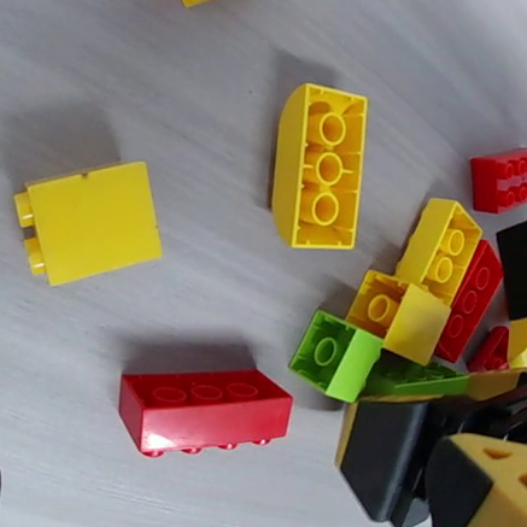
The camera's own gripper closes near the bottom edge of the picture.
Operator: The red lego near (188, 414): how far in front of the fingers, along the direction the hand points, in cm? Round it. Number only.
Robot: 7
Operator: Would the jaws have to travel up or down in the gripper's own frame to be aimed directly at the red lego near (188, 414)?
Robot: down
